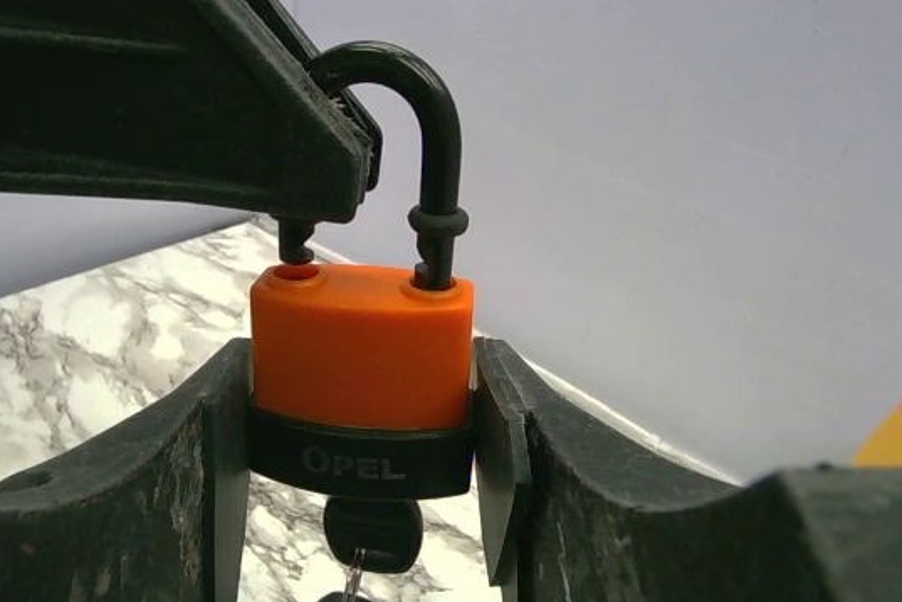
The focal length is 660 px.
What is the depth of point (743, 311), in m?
0.61
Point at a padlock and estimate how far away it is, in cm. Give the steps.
Pixel: (363, 348)
Opposite edges: (266, 271), (451, 271)
Apparent size = 451 - 266 = 185 px
Actual size ~ 3.4 cm
Depth = focal length * actual size / apparent size = 660 * 3.4 / 185 = 12.1 cm
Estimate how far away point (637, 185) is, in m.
0.64
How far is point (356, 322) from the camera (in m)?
0.12
